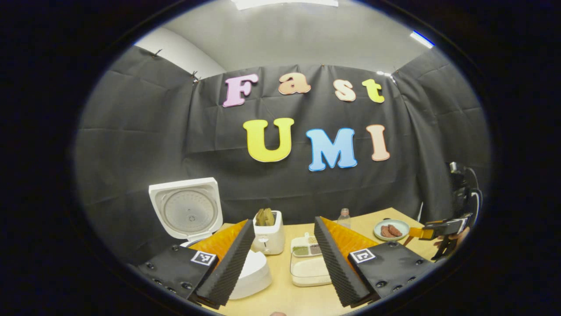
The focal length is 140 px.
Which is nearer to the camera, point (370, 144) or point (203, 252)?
point (203, 252)

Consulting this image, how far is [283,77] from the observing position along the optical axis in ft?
3.098

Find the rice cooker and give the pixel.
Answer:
(252, 274)

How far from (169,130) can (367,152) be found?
1.462 metres

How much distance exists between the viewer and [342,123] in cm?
91.1

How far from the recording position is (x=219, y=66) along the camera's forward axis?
187.4cm

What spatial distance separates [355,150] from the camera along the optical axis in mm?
889

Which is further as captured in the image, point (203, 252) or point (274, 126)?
point (274, 126)

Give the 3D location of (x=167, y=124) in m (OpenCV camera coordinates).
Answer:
(-0.834, -0.295, 0.739)

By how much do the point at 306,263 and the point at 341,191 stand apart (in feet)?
2.028

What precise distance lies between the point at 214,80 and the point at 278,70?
57.7 centimetres

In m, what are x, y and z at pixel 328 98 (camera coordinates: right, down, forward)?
(0.352, -0.527, 0.917)

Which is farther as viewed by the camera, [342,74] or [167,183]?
[342,74]

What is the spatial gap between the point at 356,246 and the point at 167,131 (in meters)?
1.148

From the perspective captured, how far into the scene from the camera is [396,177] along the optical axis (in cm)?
83.6

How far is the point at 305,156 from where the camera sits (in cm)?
92.3

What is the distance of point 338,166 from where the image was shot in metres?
0.901

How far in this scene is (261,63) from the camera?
6.645 ft
